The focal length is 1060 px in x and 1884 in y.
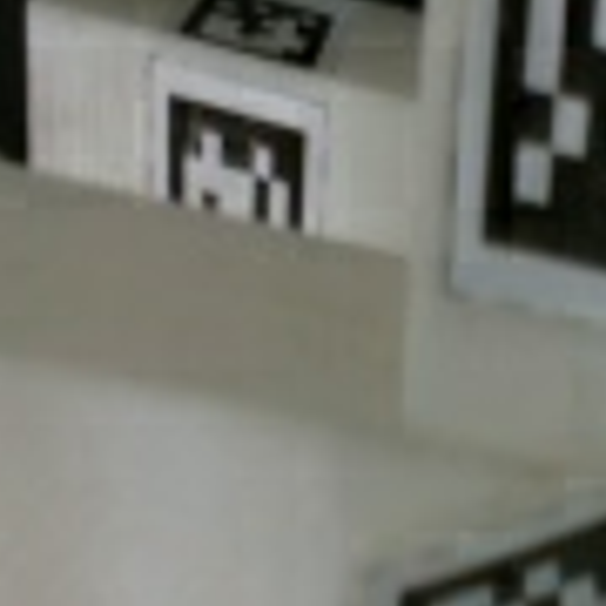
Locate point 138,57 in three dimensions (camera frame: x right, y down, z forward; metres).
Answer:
(-0.023, -0.019, 0.158)

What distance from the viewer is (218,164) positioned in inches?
6.23

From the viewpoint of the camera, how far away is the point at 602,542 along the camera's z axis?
0.078 m

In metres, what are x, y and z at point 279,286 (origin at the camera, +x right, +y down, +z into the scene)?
(-0.002, -0.001, 0.102)

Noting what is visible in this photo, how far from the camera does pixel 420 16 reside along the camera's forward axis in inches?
6.88

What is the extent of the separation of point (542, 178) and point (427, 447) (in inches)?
0.62

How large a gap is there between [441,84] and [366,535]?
2.2cm

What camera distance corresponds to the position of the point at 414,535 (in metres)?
0.088

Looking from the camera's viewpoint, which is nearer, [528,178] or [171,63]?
[528,178]

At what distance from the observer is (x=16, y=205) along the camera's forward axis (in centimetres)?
10.9

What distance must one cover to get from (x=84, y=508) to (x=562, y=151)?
0.143 feet

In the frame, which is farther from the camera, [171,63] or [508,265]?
[171,63]

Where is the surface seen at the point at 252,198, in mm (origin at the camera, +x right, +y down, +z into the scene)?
(-7, -8, 158)

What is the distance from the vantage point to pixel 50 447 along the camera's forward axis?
0.093 meters

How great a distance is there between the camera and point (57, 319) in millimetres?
97

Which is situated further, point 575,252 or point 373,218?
point 373,218

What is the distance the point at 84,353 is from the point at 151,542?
0.034ft

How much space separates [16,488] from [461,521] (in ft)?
0.123

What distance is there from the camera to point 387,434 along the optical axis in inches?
3.45

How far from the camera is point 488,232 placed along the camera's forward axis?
0.272 feet
